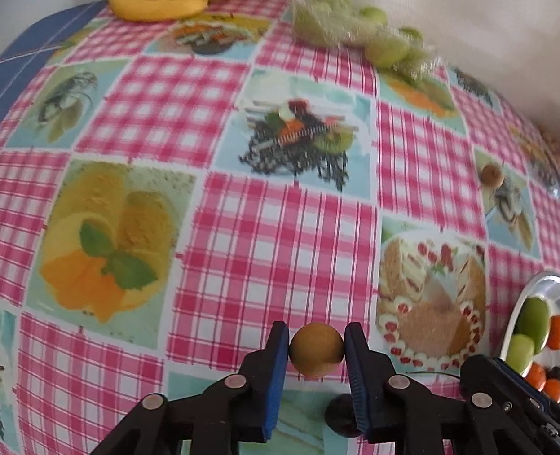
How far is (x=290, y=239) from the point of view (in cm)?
17.4

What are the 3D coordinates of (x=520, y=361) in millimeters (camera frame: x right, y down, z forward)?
(184, 100, 133)

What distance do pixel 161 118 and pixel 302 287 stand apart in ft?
0.552

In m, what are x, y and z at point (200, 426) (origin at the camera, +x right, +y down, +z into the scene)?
(-0.023, 0.051, 0.057)

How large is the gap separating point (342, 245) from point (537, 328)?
200mm

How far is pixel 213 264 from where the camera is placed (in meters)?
0.161

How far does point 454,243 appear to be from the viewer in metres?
0.196

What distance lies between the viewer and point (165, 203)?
0.559 ft

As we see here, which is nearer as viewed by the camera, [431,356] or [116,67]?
[431,356]

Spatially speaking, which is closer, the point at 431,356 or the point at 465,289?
the point at 431,356

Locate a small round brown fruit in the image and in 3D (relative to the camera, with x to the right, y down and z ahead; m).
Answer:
(315, 348), at (0.014, 0.051, 0.107)

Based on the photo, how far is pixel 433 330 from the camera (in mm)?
166

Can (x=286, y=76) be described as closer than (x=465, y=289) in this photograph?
No

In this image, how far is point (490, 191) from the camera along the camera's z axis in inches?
9.06

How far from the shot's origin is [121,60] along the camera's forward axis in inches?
8.44

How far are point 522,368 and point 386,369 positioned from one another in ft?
0.560

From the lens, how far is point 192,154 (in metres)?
0.186

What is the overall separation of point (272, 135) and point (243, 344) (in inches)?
5.84
